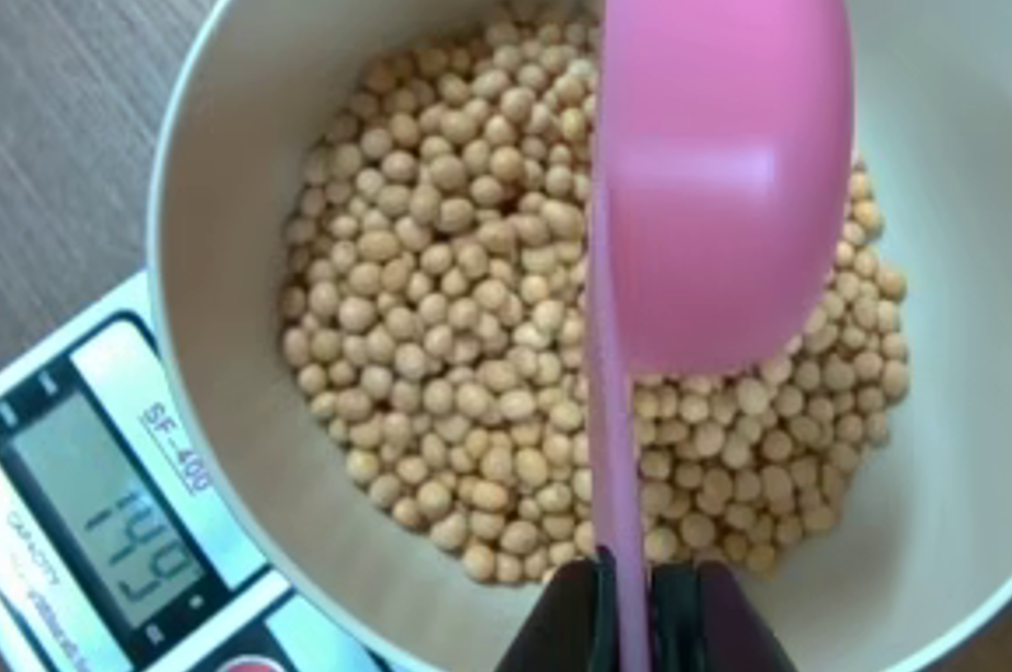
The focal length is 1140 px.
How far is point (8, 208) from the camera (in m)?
0.280
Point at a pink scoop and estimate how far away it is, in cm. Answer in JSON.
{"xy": [726, 96], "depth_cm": 13.0}
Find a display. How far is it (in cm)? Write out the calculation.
Location: (138, 554)
Endpoints: (46, 415), (166, 600)
Size in pixels = √((166 − 46)² + (600 − 415)²) = 221 px
True size ≈ 4.9 cm
Distance = focal length × true size / size in pixels = 1140 × 4.9 / 221 = 25.3 cm
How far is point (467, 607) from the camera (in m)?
0.195
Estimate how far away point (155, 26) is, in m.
0.302
